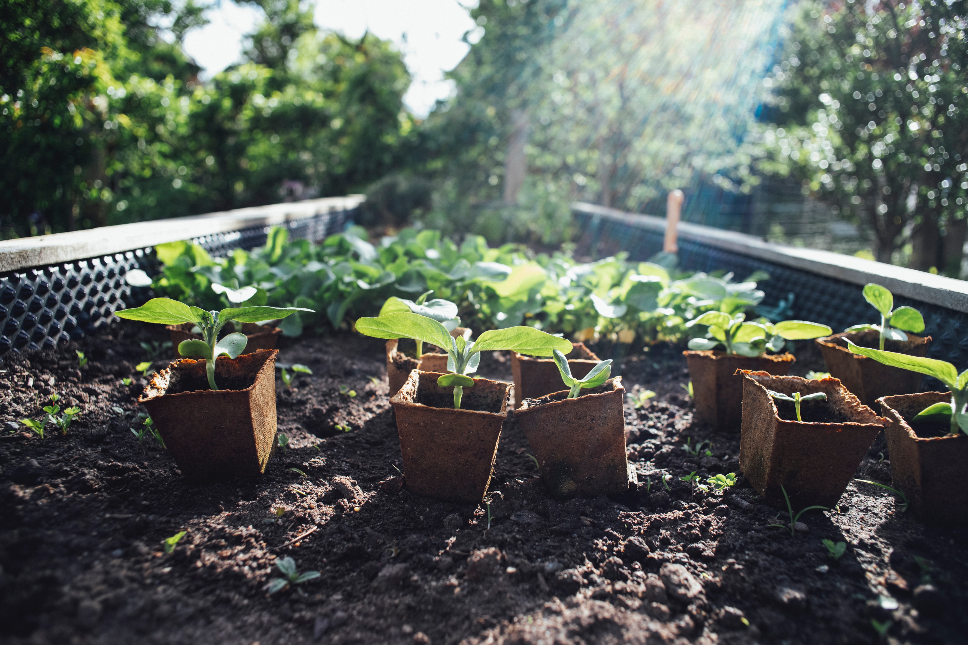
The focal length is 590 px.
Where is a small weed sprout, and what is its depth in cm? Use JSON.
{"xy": [793, 516], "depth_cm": 33.7}
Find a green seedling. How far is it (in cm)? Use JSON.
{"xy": [461, 346], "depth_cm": 35.2}
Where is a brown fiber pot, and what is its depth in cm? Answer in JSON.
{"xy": [805, 441], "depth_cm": 33.1}
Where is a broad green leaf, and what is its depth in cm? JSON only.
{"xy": [911, 363], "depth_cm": 32.1}
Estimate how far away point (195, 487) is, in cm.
34.3
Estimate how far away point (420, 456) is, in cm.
34.2
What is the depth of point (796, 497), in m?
0.34
